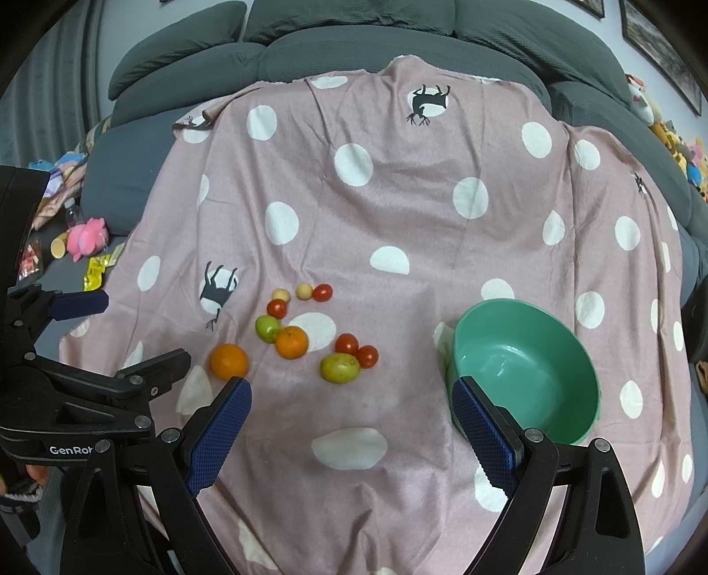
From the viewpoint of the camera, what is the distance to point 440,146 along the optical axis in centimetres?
36.7

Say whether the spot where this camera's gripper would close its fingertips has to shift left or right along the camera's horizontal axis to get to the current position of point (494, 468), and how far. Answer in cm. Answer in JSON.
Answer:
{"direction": "right", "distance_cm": 4.4}

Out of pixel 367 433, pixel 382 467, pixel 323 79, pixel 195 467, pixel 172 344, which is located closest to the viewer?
pixel 195 467

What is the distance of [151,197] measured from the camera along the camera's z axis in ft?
1.370

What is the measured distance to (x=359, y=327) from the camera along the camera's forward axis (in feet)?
1.247

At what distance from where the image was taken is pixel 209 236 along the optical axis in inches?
15.36

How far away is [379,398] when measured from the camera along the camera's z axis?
0.974 feet

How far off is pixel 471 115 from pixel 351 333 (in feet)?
1.325

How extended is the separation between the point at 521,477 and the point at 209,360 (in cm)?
32.7

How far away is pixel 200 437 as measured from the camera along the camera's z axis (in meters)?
0.067

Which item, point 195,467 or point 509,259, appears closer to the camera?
point 195,467

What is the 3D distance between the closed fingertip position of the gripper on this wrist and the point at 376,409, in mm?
178

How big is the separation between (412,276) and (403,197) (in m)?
0.133

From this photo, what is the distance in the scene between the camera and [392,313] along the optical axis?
15.38 inches

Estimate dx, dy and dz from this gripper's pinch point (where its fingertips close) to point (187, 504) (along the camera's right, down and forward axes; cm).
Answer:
(-4.0, 1.0, -8.8)

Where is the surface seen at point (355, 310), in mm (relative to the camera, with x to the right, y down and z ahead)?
(4, 11, 404)

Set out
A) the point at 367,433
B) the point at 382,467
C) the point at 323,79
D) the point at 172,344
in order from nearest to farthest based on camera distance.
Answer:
the point at 382,467 → the point at 367,433 → the point at 172,344 → the point at 323,79

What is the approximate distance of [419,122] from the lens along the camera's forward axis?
0.360m

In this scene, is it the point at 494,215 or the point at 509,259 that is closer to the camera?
the point at 494,215

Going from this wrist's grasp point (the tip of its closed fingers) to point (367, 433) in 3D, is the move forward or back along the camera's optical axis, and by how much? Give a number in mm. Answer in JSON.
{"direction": "forward", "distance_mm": 128}

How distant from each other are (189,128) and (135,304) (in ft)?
1.248

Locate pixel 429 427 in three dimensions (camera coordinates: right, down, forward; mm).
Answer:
(77, 125, 247)

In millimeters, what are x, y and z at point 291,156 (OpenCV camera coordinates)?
(-104, -252, 412)

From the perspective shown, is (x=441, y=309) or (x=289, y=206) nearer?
(x=441, y=309)

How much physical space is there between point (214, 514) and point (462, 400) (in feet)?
0.804

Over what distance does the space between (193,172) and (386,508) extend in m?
0.611

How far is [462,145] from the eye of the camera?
1.182ft
